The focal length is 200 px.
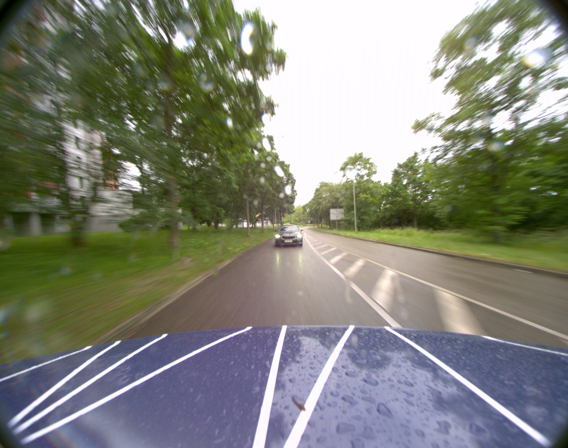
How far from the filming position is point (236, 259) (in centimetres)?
915

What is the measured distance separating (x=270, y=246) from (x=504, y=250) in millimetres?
12313

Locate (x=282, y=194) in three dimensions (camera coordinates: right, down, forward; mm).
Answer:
(-354, -4653, 28972)

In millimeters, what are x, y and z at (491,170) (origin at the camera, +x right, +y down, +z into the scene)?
(10388, -2804, 10048)

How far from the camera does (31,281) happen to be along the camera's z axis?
3757mm

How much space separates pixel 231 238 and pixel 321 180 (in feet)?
134

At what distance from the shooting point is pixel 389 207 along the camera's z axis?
3062 centimetres

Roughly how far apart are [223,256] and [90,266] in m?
4.65

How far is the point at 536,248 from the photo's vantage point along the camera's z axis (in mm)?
8618

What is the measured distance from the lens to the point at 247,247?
12256 millimetres

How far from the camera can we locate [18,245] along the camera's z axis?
20.8ft

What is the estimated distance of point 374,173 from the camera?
30458 mm

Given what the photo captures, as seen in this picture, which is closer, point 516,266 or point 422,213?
point 516,266

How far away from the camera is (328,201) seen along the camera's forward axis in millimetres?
38892

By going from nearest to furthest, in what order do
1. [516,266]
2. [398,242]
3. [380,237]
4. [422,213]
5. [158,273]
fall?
[158,273] → [516,266] → [398,242] → [380,237] → [422,213]

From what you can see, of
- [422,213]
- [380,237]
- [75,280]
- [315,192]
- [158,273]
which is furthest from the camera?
[315,192]

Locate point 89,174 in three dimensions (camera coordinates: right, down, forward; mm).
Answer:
(-5317, -1401, 5430)

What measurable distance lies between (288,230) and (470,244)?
10906mm

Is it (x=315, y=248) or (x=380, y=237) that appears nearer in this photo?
(x=315, y=248)

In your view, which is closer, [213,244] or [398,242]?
[213,244]

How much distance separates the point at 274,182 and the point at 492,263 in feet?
54.1

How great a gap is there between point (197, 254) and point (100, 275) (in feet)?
13.1

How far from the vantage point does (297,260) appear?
8756 mm
